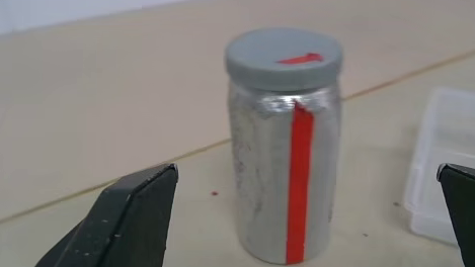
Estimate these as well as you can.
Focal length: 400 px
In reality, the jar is 4.9 cm wide.
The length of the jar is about 11.8 cm.
